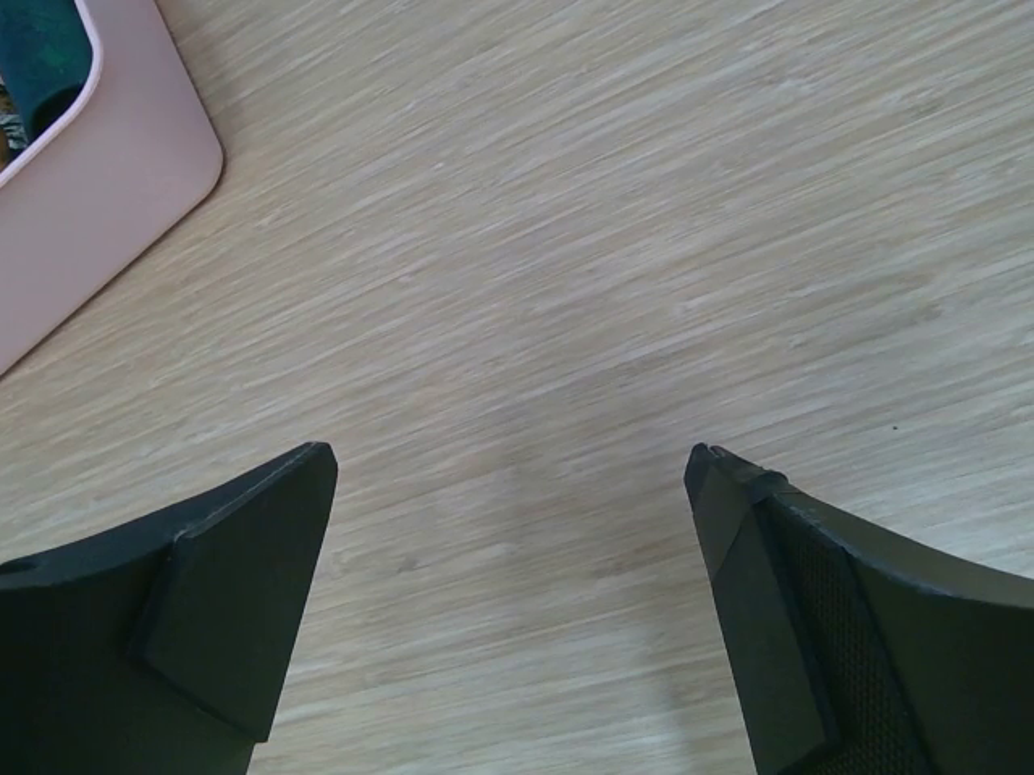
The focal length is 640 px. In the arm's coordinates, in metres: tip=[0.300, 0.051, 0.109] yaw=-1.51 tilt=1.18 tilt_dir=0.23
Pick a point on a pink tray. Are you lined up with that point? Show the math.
Pink tray: at (131, 160)
Spot straight below the gripper: (610, 500)
Error right in the picture ≈ -0.215 m
Error up in the picture ≈ 0.161 m
Picture right, in the arm's axes = (cos(yaw), sin(yaw)) = (cos(-1.51), sin(-1.51)) = (0.061, -0.998)
Picture up, in the arm's axes = (-sin(yaw), cos(yaw)) = (0.998, 0.061)
Move = error right × picture right + error up × picture up = -0.215 × (0.061, -0.998) + 0.161 × (0.998, 0.061) = (0.148, 0.224) m
Target = tip + move = (0.300, 0.051) + (0.148, 0.224) = (0.448, 0.275) m
Length of the move = √(0.148² + 0.224²) = 0.268 m
Lined up (within 0.02 m)? 0.268 ≥ 0.02, so no
